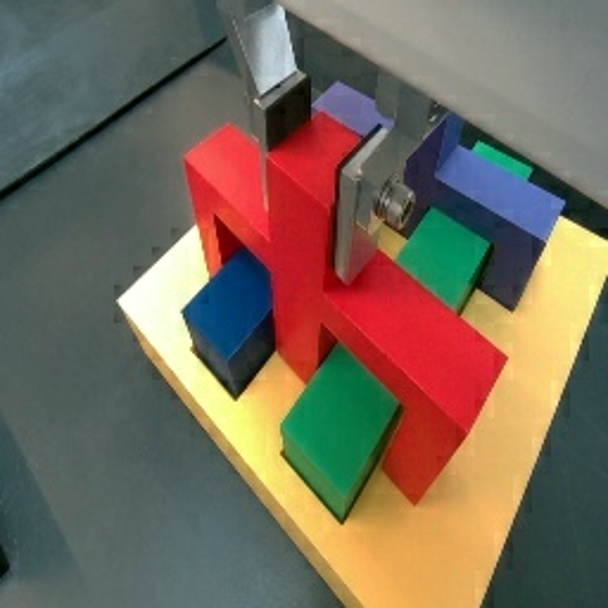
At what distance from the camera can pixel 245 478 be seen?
223mm

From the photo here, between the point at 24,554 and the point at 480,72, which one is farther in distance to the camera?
the point at 24,554

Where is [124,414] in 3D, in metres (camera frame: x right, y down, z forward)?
(-0.122, 0.059, 0.260)

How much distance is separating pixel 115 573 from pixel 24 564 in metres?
0.056

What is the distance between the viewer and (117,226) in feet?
1.134

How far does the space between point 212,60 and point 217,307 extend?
0.375 metres

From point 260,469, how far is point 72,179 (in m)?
0.333

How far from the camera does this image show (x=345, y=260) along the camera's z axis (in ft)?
0.410

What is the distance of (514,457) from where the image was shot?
179mm

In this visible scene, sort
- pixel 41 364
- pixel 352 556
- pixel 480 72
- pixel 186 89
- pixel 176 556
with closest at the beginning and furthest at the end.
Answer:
pixel 480 72, pixel 352 556, pixel 176 556, pixel 41 364, pixel 186 89

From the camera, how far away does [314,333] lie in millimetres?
161

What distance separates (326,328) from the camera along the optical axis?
163 millimetres

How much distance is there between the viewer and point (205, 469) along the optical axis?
0.240 metres

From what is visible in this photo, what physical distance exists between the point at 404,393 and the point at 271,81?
92 mm

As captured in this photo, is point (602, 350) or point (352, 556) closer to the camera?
point (352, 556)

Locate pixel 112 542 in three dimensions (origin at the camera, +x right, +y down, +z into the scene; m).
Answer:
(-0.112, 0.109, 0.222)

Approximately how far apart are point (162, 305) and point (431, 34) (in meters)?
0.204

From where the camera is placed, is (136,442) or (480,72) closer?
(480,72)

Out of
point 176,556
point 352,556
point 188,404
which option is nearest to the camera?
point 352,556

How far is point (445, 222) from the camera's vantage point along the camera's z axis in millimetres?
216

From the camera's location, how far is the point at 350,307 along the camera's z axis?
13.6 cm

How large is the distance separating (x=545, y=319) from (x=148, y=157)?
0.371 m

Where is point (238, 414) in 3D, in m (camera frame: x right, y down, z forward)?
(-0.031, 0.044, 0.198)
